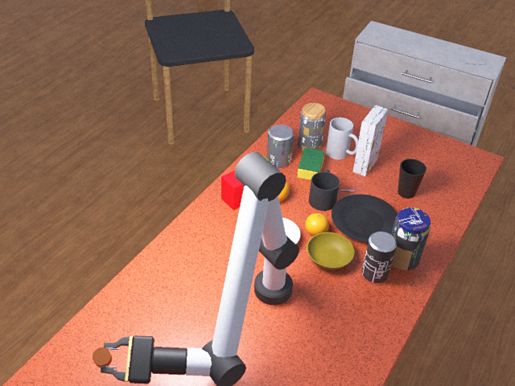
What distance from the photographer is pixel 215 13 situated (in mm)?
3135

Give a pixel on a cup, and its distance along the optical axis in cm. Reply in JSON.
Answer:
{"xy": [410, 177], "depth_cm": 174.9}

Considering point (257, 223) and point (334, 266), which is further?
point (334, 266)

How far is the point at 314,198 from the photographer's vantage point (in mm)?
1747

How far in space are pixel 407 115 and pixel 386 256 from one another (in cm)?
126.6

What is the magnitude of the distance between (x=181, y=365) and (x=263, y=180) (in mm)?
403

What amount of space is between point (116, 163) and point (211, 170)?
44.2 centimetres

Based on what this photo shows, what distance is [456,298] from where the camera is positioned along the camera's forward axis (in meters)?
2.477

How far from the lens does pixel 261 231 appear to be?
1262 mm

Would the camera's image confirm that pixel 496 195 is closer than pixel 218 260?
No

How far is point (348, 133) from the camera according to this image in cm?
187.0

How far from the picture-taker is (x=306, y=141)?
6.283 ft

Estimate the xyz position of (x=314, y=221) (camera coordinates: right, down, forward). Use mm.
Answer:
(146, 73, 1657)

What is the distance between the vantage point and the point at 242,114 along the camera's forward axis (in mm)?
3309

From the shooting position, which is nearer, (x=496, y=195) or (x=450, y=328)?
(x=450, y=328)

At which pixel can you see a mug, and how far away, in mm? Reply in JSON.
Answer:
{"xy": [323, 196], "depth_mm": 1727}

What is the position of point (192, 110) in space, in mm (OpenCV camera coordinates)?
(-334, -425, 3318)

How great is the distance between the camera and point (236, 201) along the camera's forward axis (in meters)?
1.734

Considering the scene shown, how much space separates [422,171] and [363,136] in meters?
0.190
